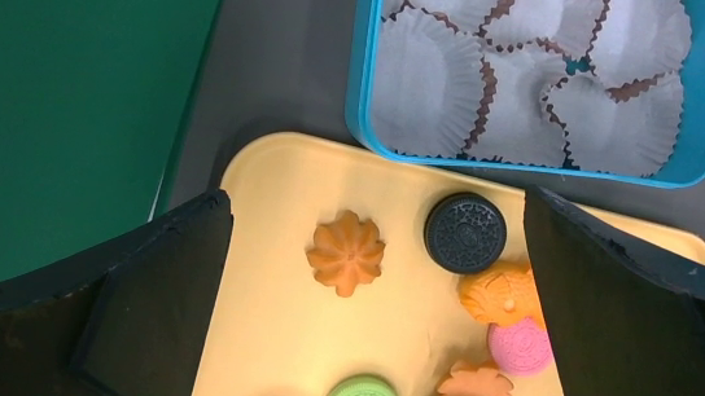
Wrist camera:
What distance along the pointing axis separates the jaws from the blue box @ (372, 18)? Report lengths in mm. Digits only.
101
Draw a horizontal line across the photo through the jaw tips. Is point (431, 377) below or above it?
below
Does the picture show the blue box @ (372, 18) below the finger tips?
no
